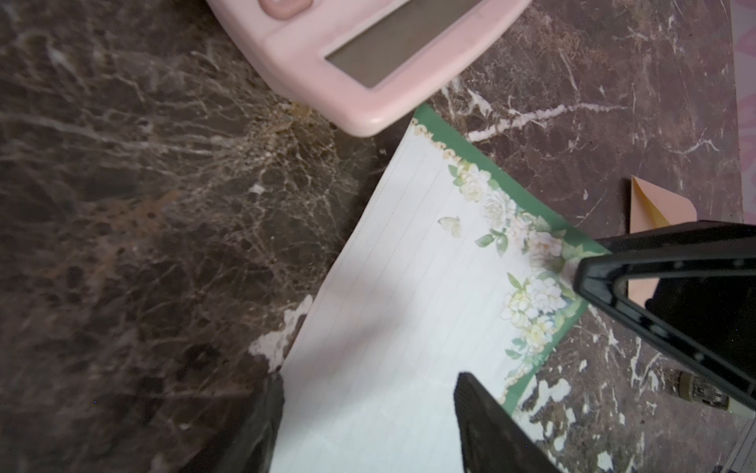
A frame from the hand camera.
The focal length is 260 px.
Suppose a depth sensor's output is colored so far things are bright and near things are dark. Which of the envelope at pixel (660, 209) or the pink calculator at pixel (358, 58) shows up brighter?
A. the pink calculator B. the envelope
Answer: B
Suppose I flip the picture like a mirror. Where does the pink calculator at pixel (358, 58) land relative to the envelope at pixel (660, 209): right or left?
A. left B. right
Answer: B
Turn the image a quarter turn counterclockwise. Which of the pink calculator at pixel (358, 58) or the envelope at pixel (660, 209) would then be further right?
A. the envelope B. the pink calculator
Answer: A
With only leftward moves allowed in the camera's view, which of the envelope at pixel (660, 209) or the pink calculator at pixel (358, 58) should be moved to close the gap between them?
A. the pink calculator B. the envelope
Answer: B
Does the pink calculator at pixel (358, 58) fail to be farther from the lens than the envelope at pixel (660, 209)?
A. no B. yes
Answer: B
